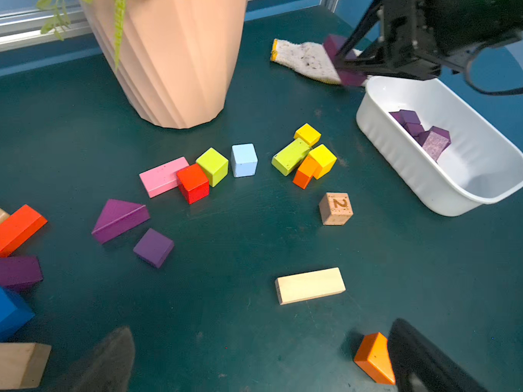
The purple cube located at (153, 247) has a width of 3.4 cm.
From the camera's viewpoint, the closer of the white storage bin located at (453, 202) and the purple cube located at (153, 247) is the purple cube.
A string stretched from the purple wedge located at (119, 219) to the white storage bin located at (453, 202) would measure 41.3 cm.
